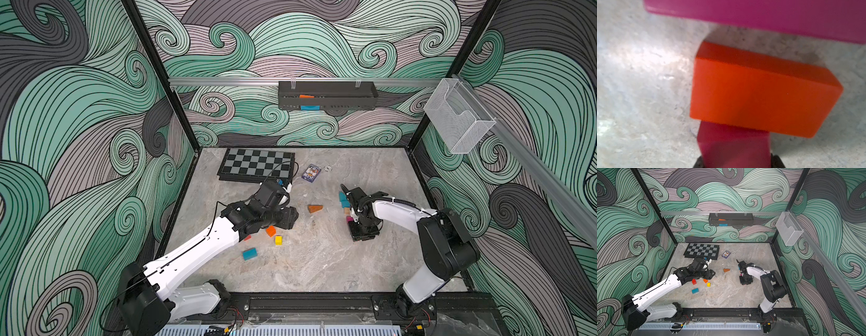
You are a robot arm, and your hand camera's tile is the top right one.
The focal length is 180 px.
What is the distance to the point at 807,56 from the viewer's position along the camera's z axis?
0.07 meters

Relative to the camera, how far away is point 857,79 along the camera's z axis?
0.246ft

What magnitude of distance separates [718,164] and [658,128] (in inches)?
1.34

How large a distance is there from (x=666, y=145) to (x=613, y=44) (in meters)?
0.05

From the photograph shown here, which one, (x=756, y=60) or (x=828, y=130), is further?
(x=828, y=130)

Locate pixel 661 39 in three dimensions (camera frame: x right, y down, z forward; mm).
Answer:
(-26, -15, 66)

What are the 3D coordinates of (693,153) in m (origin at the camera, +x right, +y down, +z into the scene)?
(-0.021, 0.035, 0.099)

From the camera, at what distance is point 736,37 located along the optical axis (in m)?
0.07

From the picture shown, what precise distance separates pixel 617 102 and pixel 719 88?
5.1cm

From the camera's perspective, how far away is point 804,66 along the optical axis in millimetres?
67

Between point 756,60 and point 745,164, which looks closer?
point 756,60

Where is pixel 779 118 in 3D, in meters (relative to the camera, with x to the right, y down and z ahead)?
(0.019, 0.012, 0.070)

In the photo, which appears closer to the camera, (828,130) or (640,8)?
(640,8)

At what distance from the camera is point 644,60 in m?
0.07

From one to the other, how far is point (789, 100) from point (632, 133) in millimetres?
78

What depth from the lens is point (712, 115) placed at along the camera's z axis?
70 millimetres

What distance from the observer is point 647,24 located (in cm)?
6.3

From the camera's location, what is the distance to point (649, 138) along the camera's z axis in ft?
0.31

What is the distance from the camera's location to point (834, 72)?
73mm
